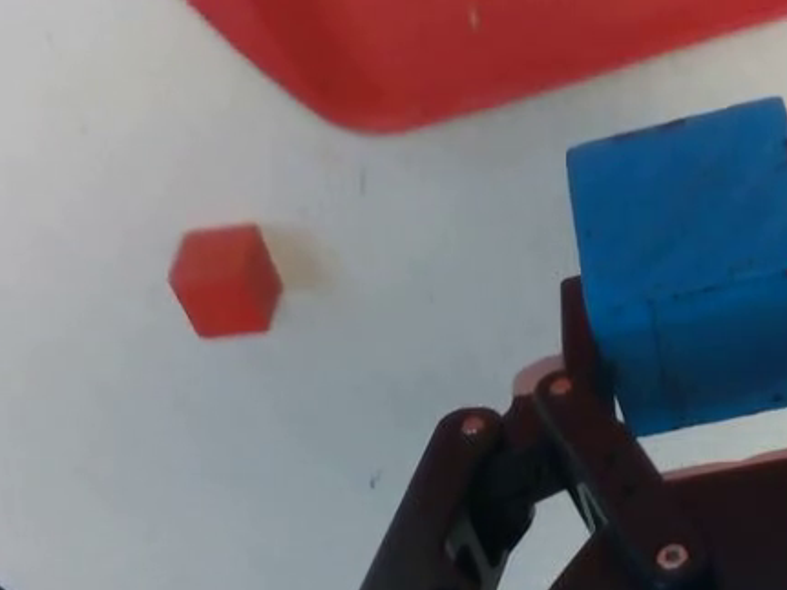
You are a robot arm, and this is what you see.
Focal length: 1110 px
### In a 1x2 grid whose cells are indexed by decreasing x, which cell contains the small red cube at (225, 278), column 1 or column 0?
column 1

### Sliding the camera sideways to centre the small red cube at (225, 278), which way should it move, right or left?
left

